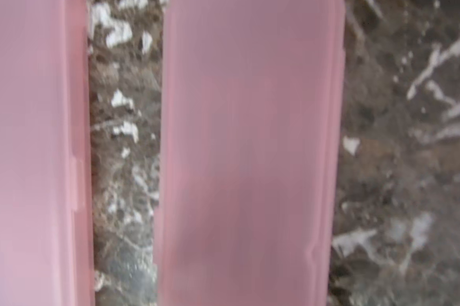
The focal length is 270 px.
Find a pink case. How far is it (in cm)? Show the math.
Position in the image: (254, 26)
Edge pixels: (160, 188), (333, 196)
Size in the image = √((333 - 160)² + (196 - 188)²) = 173 px
True size ≈ 7.5 cm
Distance from the camera = focal length × true size / size in the image = 270 × 7.5 / 173 = 11.7 cm
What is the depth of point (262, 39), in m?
0.11
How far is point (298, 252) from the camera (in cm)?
11.1
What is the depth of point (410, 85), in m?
0.12
